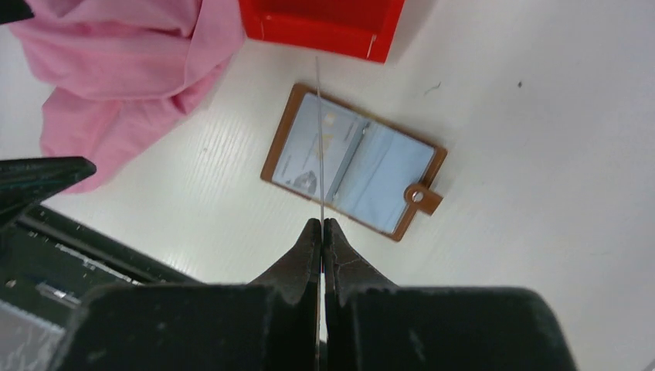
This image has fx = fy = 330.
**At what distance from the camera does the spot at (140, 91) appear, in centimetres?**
roughly 30.6 cm

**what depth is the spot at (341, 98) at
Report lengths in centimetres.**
roughly 31.9 cm

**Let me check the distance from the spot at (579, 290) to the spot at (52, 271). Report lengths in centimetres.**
roughly 60.6 cm

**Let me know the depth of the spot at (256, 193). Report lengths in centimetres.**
roughly 35.4 cm

